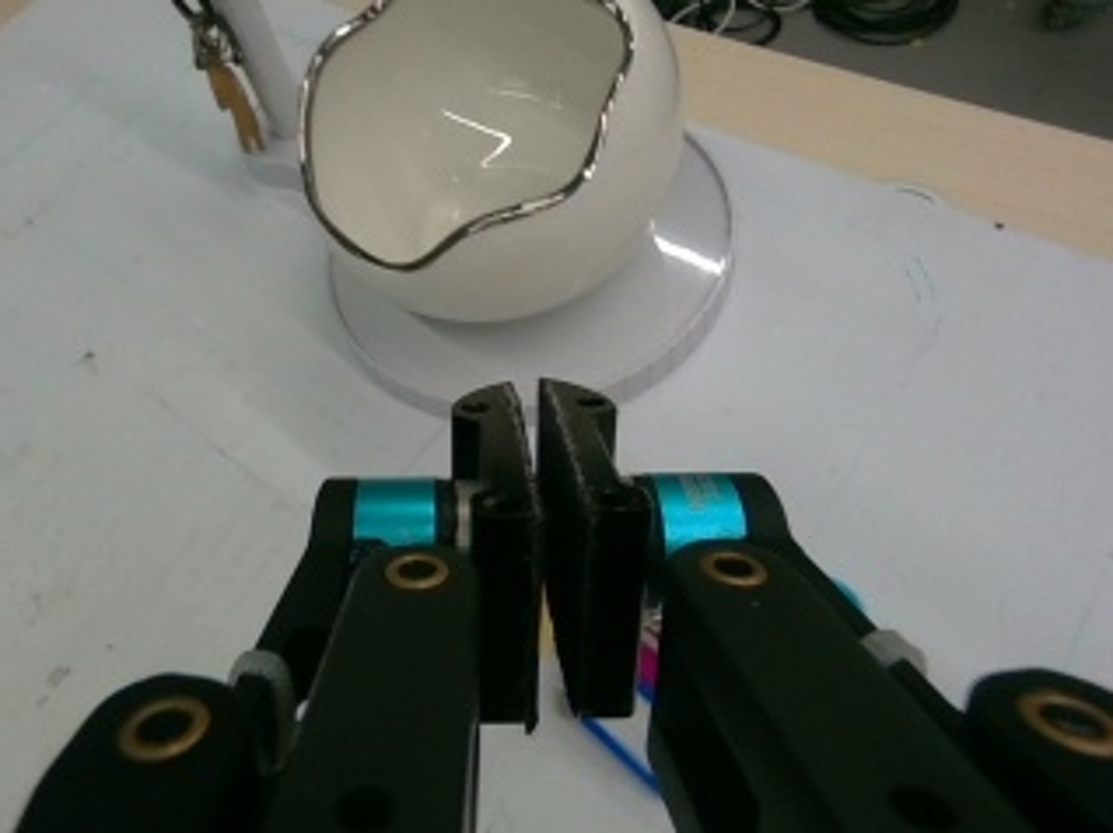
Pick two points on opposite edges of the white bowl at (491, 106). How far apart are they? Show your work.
Physical span: about 13.1 cm
Edge pixels: (302, 161), (677, 161)
Apparent span = 677 - 302 = 375 px
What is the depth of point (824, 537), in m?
0.244
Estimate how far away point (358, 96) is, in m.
0.290
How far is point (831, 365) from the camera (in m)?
0.272
